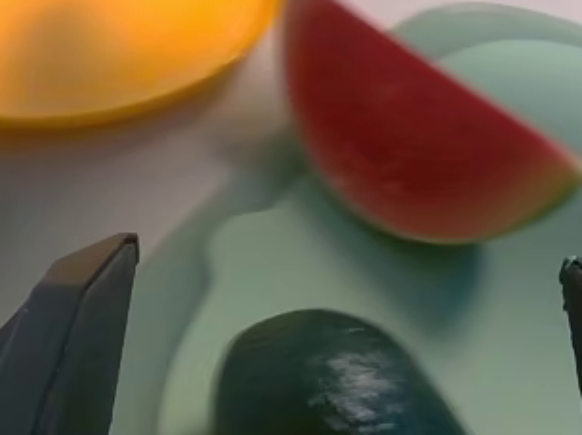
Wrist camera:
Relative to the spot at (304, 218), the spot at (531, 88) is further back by five centimetres.
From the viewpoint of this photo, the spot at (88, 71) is thirty-three centimetres away.
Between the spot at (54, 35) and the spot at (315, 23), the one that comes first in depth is the spot at (315, 23).
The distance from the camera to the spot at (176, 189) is thirty centimetres.
